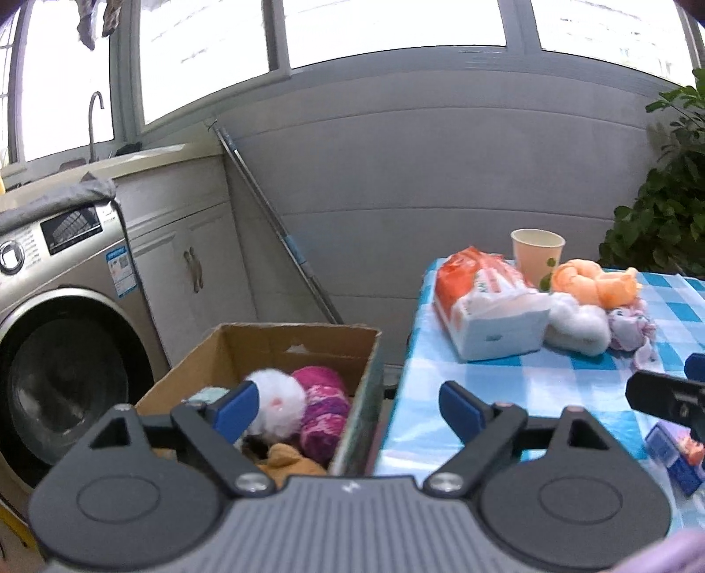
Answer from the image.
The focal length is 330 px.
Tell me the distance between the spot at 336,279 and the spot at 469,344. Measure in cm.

Roughly 82.2 centimetres in a straight line.

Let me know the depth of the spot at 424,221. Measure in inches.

Approximately 35.8 inches.

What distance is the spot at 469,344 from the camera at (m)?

The camera is 0.283 metres from the spot at 469,344.

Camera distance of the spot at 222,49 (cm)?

84.1 centimetres or so.

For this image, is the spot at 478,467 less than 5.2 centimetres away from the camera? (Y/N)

N.

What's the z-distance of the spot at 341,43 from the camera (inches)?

Roughly 29.5 inches from the viewpoint.

